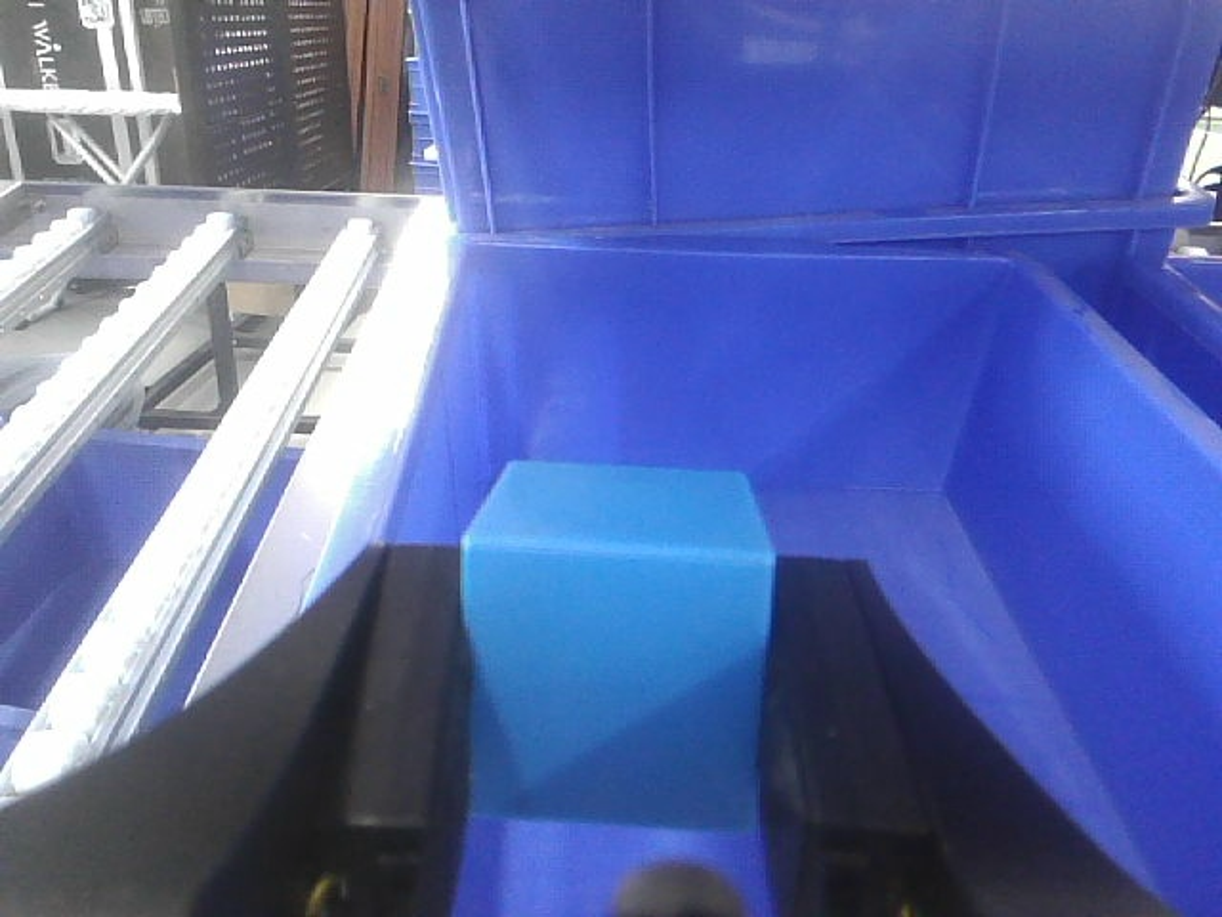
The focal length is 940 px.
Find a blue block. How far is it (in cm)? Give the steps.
Pixel: (617, 583)
Opposite edges: (471, 637), (764, 652)
Size in the image = sqrt((764 - 471)^2 + (652 - 637)^2) = 293 px
True size ≈ 3.2 cm
Depth = focal length * true size / size in the image = 940 * 3.2 / 293 = 10.3 cm
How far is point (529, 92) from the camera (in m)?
0.53
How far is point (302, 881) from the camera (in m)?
0.07
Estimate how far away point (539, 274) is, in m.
0.56
